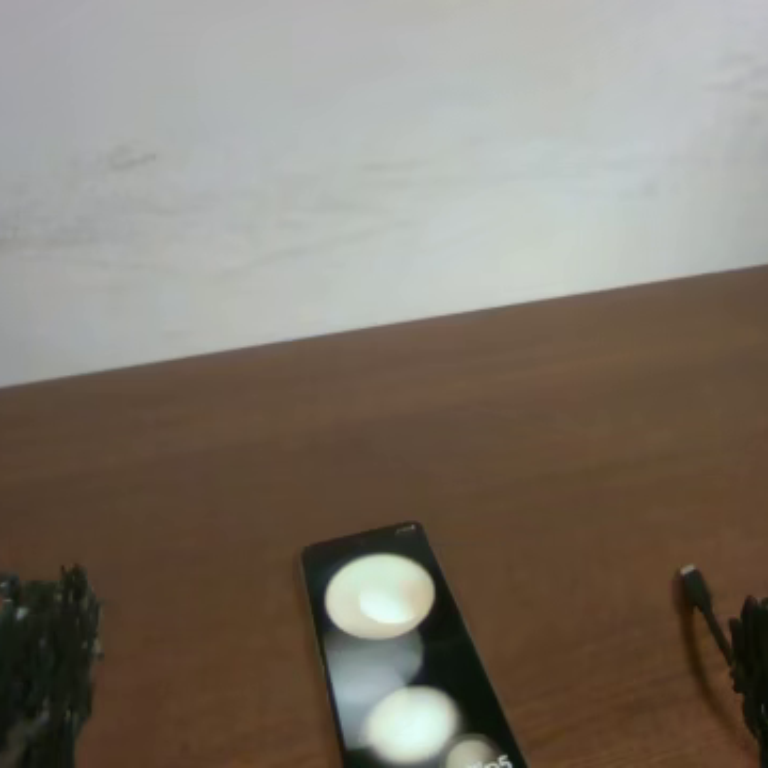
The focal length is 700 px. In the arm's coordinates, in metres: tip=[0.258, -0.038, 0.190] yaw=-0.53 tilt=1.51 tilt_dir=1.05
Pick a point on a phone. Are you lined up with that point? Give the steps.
Phone: at (412, 694)
Where the gripper would land, going straight down: below the image
Error right in the image ≈ -0.021 m
Error up in the image ≈ 0.135 m
Image right, in the arm's axes = (cos(yaw), sin(yaw)) = (cos(-0.53), sin(-0.53)) = (0.863, -0.506)
Image up, in the arm's axes = (-sin(yaw), cos(yaw)) = (0.506, 0.863)
Move = error right × image right + error up × image up = -0.021 × (0.863, -0.506) + 0.135 × (0.506, 0.863) = (0.050, 0.127) m
Goal = tip + move = (0.258, -0.038) + (0.050, 0.127) = (0.308, 0.089) m
Distance to move = √(0.050² + 0.127²) = 0.136 m
Lined up (within 0.02 m)? 0.136 ≥ 0.02, so no
